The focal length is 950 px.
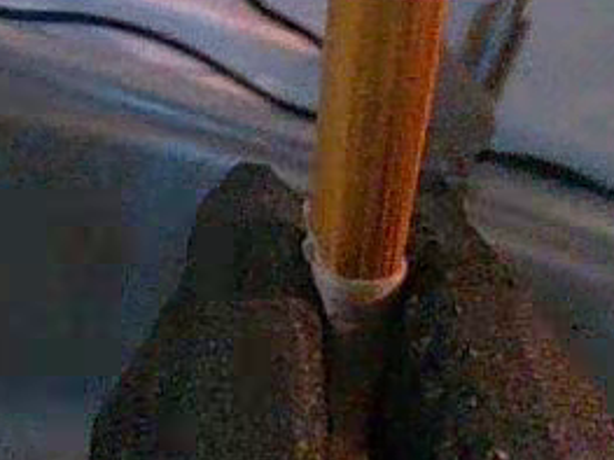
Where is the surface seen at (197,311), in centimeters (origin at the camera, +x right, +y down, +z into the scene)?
(-0.9, 0.6, 7.3)

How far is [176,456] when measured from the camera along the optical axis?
6.3cm

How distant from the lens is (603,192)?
0.514 metres

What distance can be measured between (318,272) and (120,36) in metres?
0.424

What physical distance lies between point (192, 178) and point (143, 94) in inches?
2.10

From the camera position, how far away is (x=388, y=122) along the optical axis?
0.069 metres

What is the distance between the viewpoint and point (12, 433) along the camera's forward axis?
0.419 metres

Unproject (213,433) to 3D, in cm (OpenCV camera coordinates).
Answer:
(-0.6, 1.3, 6.3)

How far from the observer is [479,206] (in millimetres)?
452

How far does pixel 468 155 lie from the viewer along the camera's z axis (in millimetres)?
438

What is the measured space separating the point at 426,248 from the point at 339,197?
0.013 meters

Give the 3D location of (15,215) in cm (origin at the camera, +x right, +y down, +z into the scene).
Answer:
(-12.0, -0.6, 37.9)

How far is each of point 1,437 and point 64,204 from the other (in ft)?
0.359

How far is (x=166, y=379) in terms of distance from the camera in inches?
2.71

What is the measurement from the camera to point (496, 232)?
435 millimetres

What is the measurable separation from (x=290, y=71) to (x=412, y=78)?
16.44 inches

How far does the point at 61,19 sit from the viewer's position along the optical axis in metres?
0.474
